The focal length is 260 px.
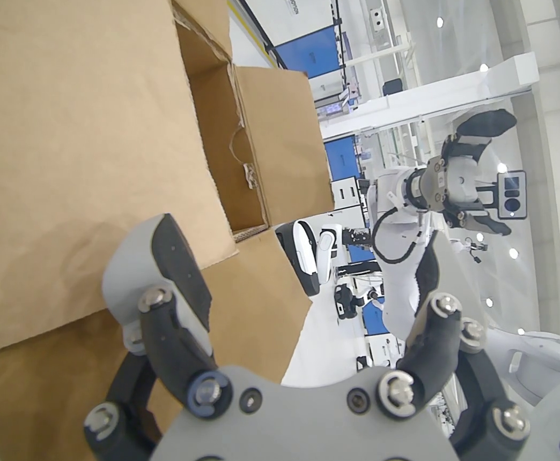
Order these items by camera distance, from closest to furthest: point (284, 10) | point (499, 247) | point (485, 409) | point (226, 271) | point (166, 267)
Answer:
point (485, 409), point (166, 267), point (226, 271), point (284, 10), point (499, 247)

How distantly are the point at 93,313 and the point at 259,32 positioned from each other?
13.347ft

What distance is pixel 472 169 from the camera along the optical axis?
0.28m

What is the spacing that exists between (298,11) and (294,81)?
3464mm

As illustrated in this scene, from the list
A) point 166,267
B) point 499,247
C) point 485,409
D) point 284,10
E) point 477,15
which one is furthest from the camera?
point 499,247

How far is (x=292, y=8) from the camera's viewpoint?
111.21 inches

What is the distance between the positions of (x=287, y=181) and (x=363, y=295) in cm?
519.1

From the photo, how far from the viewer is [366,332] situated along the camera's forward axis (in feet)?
20.29

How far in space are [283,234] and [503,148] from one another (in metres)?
4.80

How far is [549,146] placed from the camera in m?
3.41

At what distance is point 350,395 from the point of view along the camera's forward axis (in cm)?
6.0

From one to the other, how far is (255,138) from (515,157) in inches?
230.01

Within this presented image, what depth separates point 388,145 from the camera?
19.316 feet

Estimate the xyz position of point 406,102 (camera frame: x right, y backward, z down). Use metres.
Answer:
(2.412, -4.569, -2.472)

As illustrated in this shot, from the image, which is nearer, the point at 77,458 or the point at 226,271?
the point at 77,458

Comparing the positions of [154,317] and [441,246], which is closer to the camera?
[154,317]

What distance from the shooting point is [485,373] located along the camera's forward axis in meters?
0.07

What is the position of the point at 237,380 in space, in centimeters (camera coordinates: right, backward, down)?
(-1.1, -6.6, 3.8)

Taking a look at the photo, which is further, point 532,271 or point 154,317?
point 532,271

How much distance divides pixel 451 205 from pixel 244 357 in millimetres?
278

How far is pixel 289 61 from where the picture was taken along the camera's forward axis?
378.1 centimetres

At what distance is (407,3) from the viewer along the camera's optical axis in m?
4.52

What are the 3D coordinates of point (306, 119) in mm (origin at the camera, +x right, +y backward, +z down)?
(41, -393, -176)
